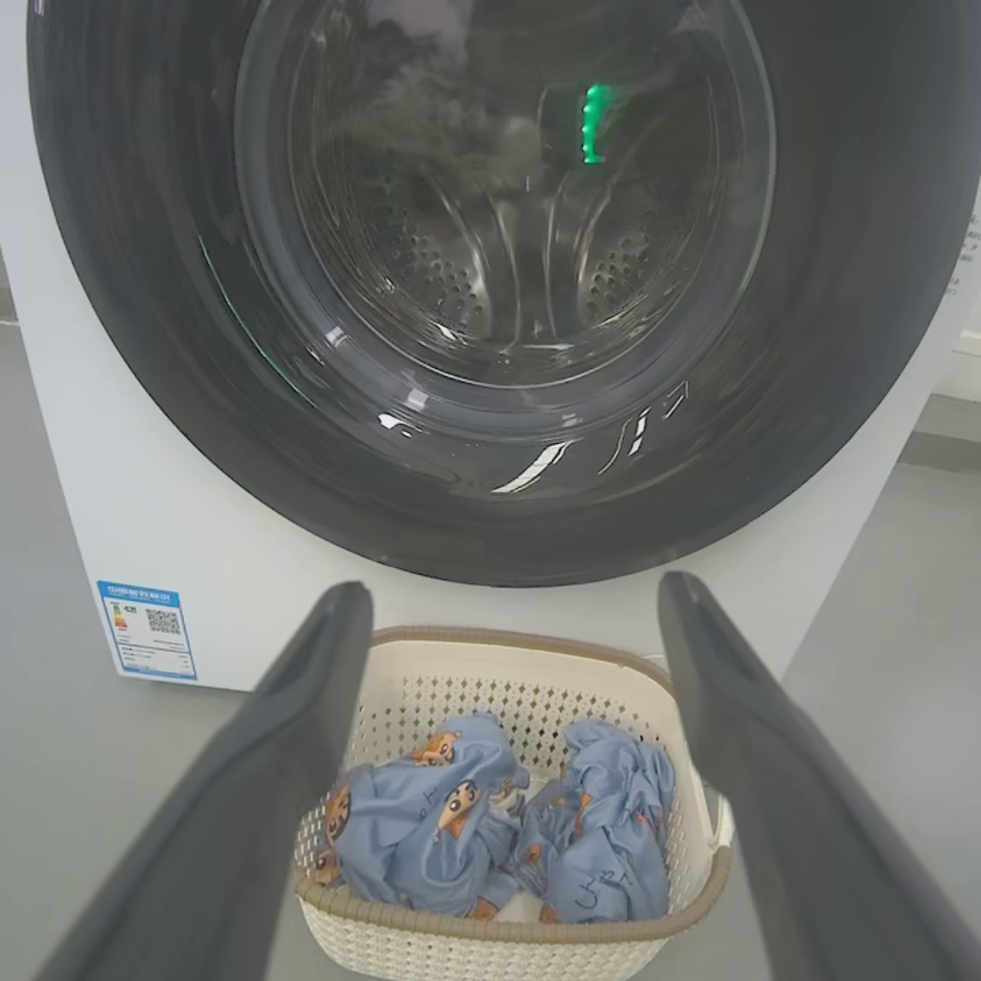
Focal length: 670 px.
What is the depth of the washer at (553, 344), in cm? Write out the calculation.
Actual size ≈ 60.4 cm
Edge pixels: (25, 344), (950, 344)
Size in the image = 950 − 25 = 925 px
Depth = focal length × actual size ÷ size in the image = 670 × 60.4 ÷ 925 = 43.7 cm
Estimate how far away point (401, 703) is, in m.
0.576
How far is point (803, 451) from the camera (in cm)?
41.2
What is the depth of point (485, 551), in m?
0.468
